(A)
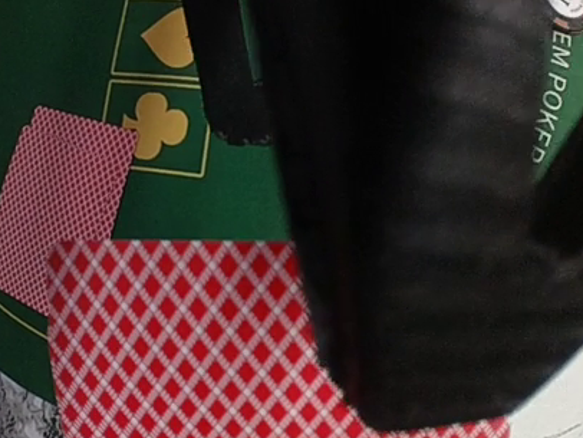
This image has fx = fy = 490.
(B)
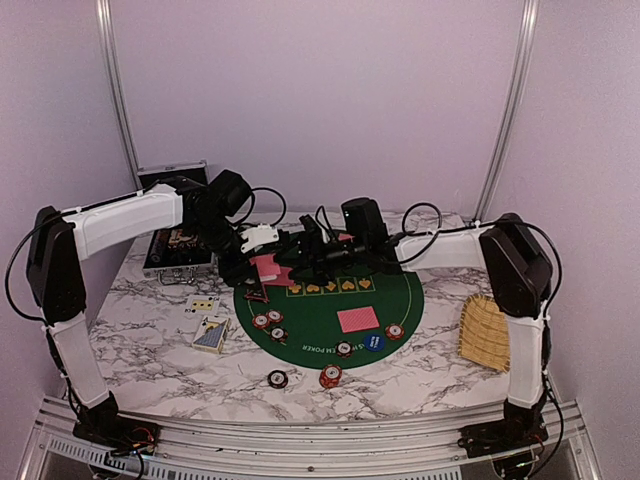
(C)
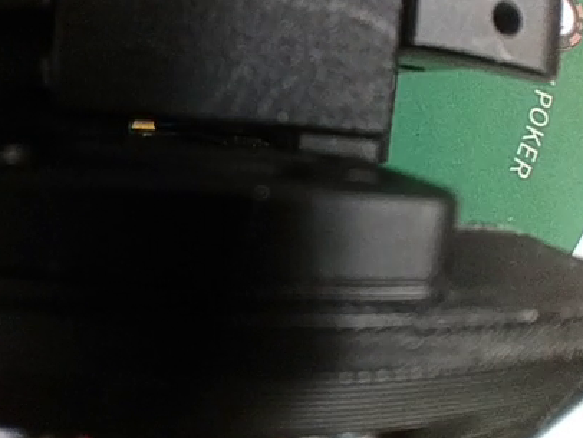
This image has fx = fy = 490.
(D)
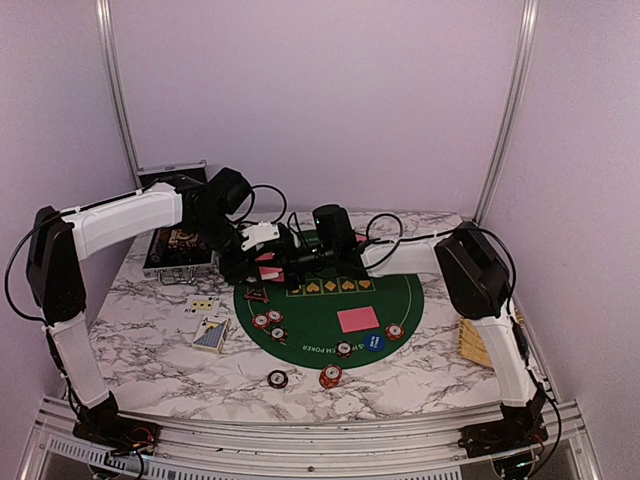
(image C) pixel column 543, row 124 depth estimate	0.219 m
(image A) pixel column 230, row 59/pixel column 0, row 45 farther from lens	Pixel column 0, row 45
